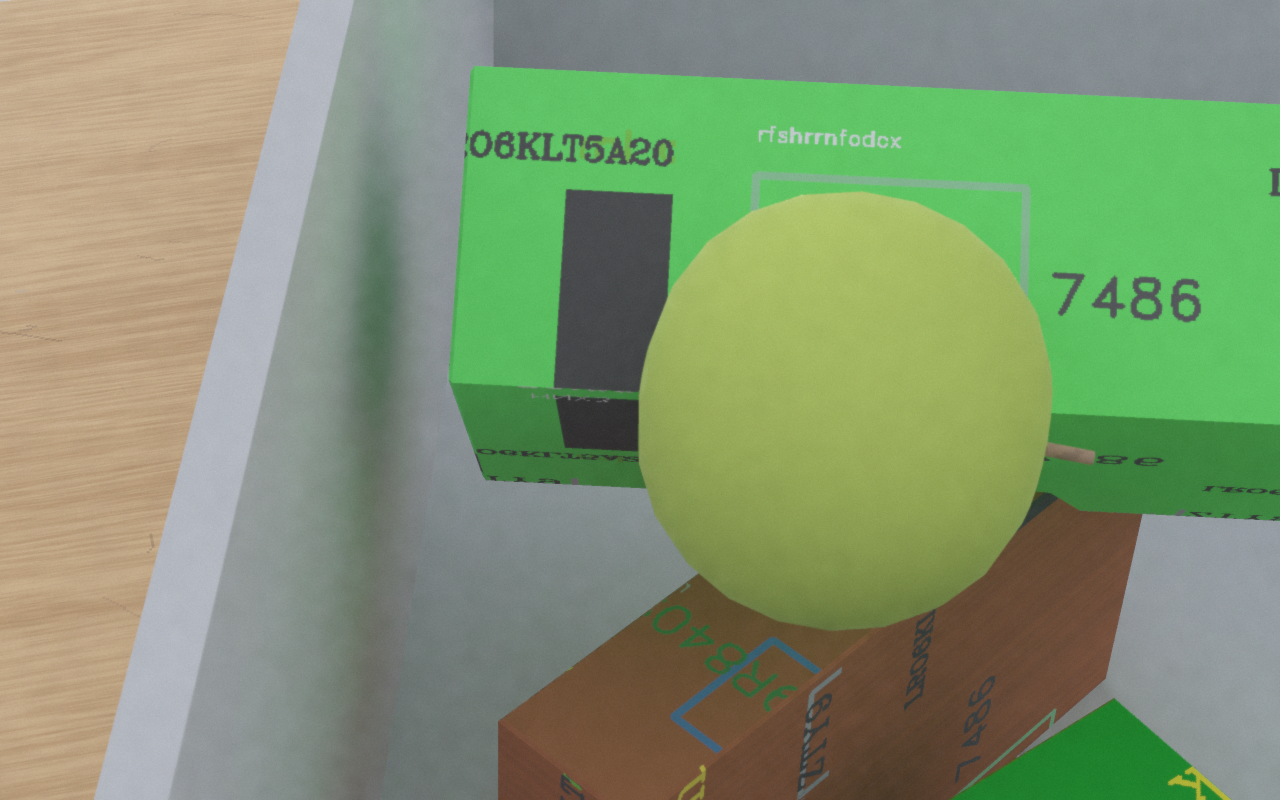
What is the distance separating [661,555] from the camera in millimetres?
703

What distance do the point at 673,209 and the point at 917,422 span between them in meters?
0.10

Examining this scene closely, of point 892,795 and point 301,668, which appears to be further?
point 892,795

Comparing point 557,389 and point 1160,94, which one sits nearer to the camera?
point 557,389

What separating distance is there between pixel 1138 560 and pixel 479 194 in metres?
0.26

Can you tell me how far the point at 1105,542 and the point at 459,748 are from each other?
0.16 m

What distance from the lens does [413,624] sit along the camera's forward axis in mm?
682

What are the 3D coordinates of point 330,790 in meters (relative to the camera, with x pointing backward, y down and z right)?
(-0.542, 0.078, -0.062)

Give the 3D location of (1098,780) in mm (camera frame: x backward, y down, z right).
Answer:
(-561, 79, 95)

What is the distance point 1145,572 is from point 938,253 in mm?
275

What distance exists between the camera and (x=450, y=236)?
736 millimetres

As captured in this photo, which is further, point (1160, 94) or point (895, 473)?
point (1160, 94)

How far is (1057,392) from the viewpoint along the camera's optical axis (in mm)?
513

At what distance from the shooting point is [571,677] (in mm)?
543

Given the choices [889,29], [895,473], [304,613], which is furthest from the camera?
[889,29]

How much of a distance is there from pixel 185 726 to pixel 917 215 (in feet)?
0.53

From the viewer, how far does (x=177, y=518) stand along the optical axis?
0.40m

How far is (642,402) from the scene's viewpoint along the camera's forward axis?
18.49 inches

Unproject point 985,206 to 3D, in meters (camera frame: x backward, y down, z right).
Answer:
(-0.521, -0.037, 0.067)

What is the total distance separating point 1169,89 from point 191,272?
30.7 centimetres

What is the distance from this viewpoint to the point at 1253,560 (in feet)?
2.33

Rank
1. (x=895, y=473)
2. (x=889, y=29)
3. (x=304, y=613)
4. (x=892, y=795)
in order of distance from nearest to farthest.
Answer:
(x=895, y=473) < (x=304, y=613) < (x=892, y=795) < (x=889, y=29)

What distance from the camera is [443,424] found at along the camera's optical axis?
73.7 centimetres
